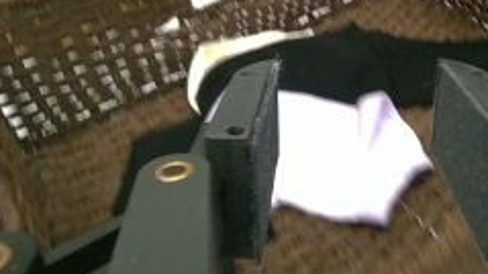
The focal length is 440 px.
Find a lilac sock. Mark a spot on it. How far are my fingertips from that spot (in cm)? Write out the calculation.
Where the fingertips would meet: pixel (348, 101), depth ~ 11.4 cm
Lilac sock: pixel (348, 158), depth ~ 29.7 cm
Forward = object depth - fingertip depth = 29.7 - 11.4 = 18.3 cm
Right of the fingertips ~ 1.5 cm
Down from the fingertips ~ 5.1 cm
Total distance = sqrt(forward**2 + right**2 + down**2) = sqrt(18.3**2 + 1.5**2 + 5.1**2) = 19.1 cm
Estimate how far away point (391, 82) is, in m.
0.341
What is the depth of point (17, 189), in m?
0.237
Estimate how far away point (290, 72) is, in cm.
33.6
